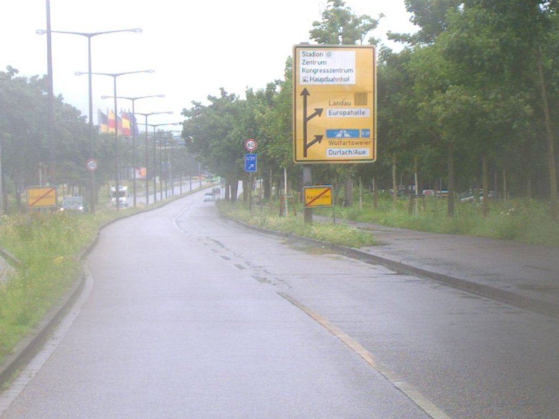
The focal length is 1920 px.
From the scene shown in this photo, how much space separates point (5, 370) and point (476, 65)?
4641 cm

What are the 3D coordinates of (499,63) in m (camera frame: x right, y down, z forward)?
(5.81, -3.83, 51.18)

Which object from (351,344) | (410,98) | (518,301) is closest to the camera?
(351,344)

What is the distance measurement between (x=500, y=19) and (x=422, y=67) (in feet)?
70.7

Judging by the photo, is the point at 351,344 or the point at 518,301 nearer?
the point at 351,344

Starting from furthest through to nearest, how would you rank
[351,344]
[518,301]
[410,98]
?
1. [410,98]
2. [518,301]
3. [351,344]

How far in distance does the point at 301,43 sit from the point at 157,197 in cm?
962

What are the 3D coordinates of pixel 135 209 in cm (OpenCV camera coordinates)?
(-475, 0, 6319)

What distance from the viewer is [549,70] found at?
51991 mm

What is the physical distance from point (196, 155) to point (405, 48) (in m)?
8.85

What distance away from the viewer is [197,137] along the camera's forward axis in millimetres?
69755

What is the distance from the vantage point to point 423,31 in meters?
70.1

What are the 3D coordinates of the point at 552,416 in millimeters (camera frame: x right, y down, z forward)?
(1890, 1425, 13393)

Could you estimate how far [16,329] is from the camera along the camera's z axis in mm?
17841

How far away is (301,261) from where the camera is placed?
228 ft

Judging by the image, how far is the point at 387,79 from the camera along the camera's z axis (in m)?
69.7

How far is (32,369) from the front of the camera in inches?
609

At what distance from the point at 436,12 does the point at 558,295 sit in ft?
149

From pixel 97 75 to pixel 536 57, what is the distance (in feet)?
56.8

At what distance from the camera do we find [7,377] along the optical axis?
14.4 meters

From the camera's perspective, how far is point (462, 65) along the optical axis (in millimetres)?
59999
